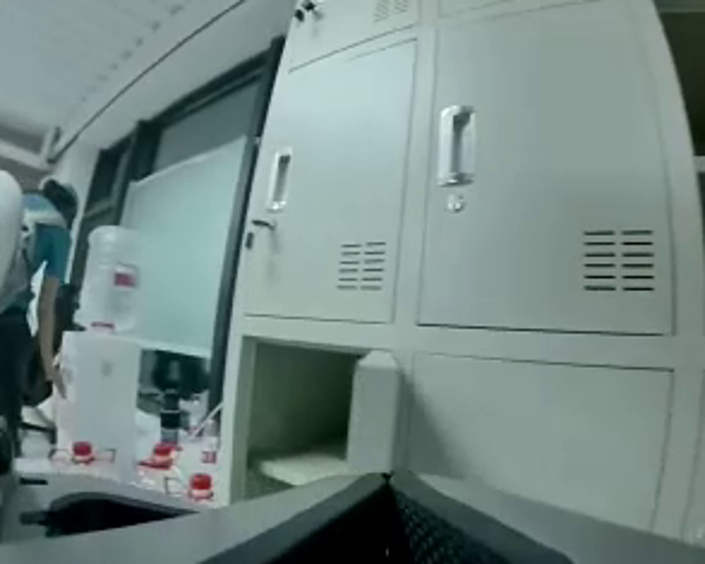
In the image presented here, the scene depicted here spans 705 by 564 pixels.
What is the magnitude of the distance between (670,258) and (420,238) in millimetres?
256

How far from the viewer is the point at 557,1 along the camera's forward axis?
0.355 metres

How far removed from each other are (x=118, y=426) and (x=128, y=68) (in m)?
2.512

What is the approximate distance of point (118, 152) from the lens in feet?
10.090

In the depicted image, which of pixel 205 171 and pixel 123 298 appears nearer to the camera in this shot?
pixel 123 298

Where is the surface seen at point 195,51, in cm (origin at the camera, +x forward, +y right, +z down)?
(201.1, -100.6, -144.5)

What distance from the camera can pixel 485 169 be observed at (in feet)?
1.234

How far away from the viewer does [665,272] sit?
0.847 ft

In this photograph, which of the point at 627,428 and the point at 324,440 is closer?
the point at 627,428

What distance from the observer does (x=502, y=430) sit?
316mm

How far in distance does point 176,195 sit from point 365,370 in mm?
2335

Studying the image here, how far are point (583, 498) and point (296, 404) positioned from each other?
493mm

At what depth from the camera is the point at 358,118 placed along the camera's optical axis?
0.495 metres

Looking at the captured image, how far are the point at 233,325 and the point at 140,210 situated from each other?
255.2 cm

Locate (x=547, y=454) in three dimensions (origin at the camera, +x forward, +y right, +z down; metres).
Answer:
(0.287, 0.180, 0.161)

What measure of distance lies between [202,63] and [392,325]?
8.160 ft

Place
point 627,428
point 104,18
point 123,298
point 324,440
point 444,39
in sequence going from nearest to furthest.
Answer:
1. point 627,428
2. point 444,39
3. point 324,440
4. point 123,298
5. point 104,18

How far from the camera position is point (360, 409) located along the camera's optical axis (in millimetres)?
381

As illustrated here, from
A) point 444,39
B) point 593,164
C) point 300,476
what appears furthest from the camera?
point 300,476

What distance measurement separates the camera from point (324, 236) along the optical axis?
48.6 centimetres

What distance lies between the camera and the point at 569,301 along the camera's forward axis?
11.97 inches

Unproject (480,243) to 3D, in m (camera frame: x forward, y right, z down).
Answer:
(0.365, 0.134, -0.041)

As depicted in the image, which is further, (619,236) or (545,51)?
(545,51)
